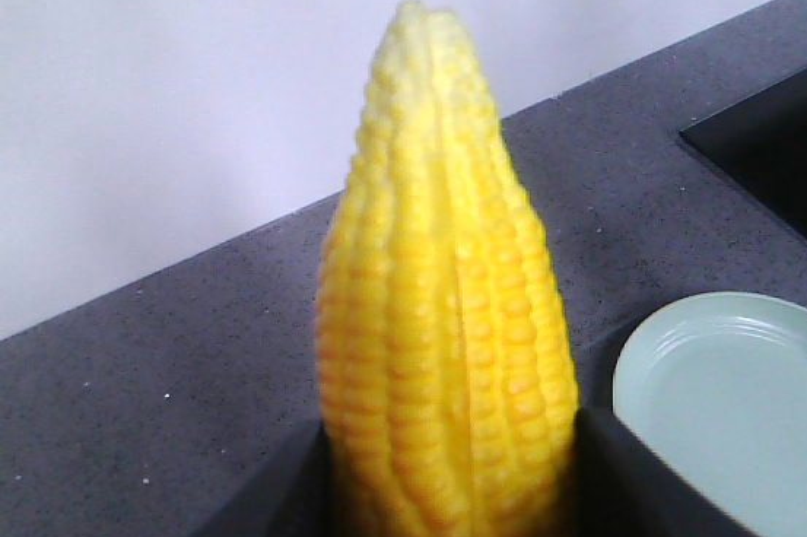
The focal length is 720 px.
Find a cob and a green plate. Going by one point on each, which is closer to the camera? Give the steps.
Cob: pixel (448, 385), depth ≈ 9.6 cm
Green plate: pixel (774, 410), depth ≈ 47.8 cm
Comparison: 9.6 < 47.8
Closer to the camera: cob
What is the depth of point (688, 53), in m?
0.73
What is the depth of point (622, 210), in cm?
59.3
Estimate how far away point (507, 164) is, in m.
0.11
